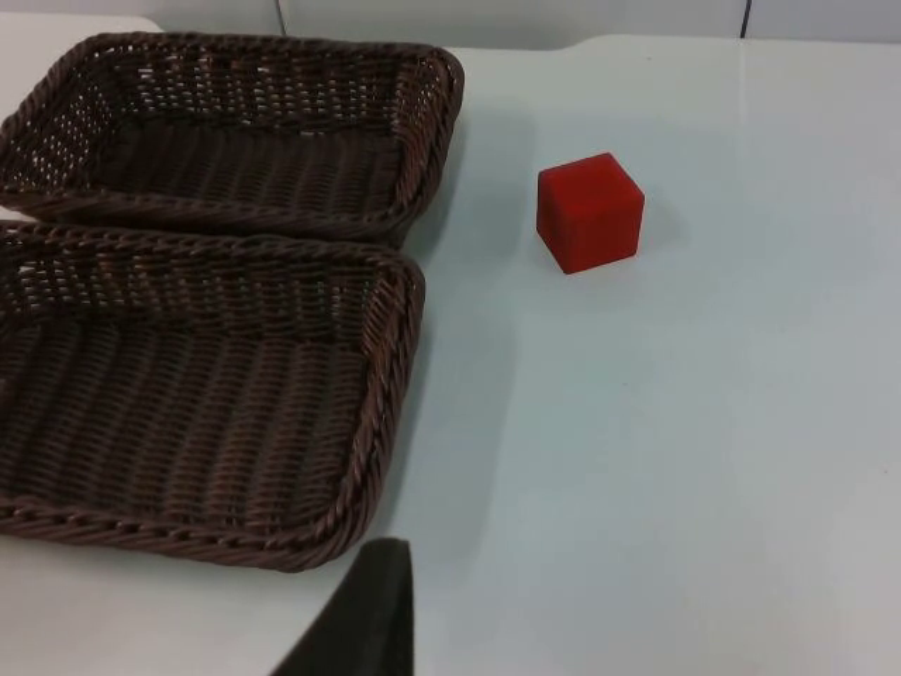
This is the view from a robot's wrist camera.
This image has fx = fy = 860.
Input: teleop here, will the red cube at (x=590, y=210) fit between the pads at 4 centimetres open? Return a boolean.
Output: False
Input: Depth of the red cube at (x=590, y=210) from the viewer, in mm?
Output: The camera is 510 millimetres from the red cube at (x=590, y=210).
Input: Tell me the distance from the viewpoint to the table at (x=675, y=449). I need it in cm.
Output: 45.1 centimetres or so.
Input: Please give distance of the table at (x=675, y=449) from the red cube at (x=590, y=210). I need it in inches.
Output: It's about 6.0 inches.
